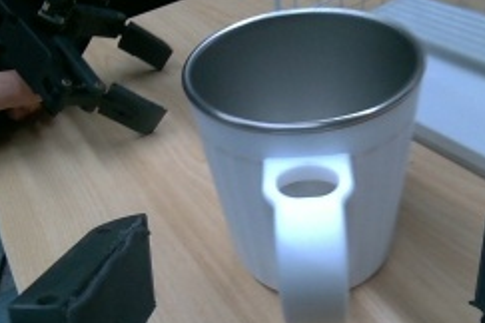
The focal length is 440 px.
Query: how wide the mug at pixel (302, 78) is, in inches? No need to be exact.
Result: ~3 in
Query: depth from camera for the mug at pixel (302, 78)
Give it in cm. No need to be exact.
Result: ~19 cm
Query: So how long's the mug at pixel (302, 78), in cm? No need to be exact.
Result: ~12 cm
